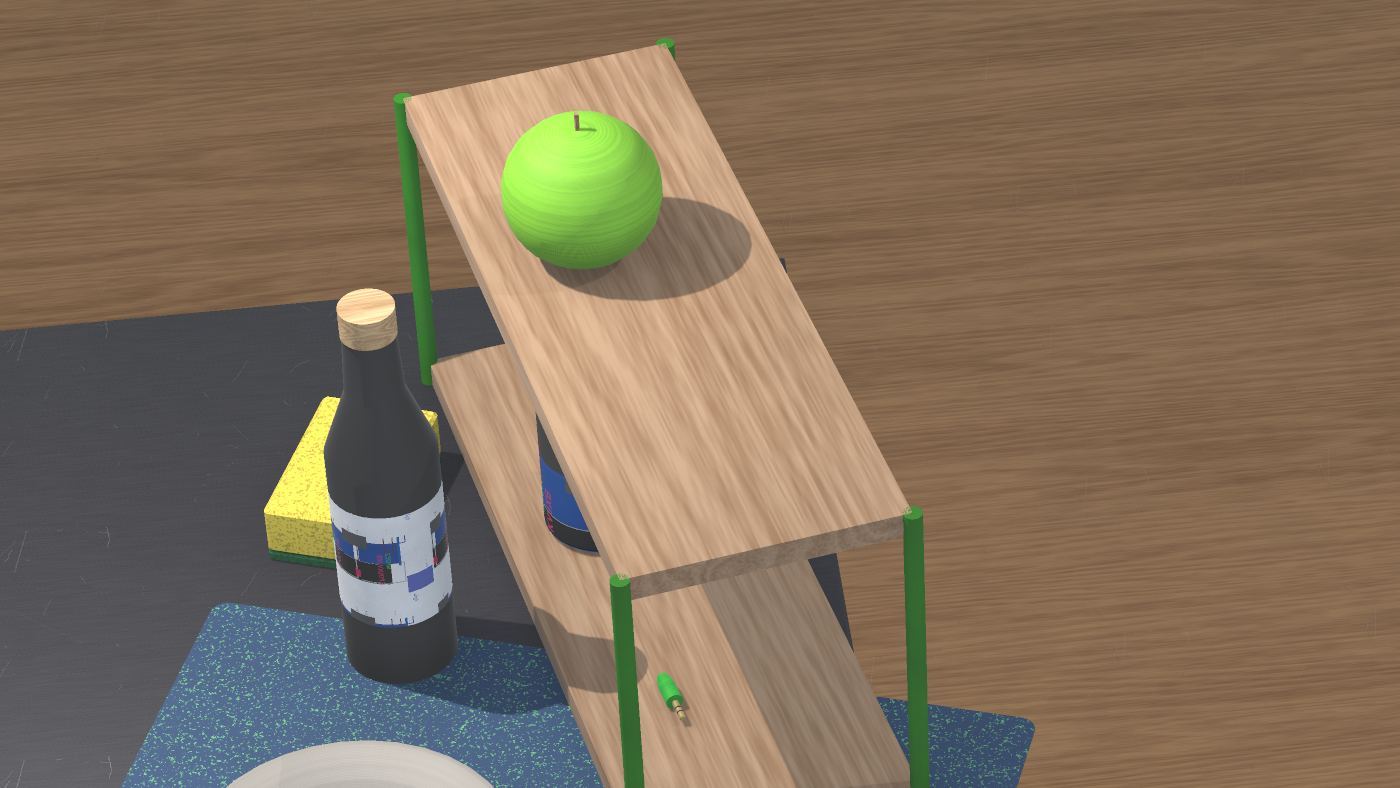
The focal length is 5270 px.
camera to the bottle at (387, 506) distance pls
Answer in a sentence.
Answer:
I'd say 2.73 m.
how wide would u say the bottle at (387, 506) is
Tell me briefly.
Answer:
Close to 0.06 m.
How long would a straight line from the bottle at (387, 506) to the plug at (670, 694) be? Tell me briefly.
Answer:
0.18 m
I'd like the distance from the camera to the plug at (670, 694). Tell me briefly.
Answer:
2.76 m.
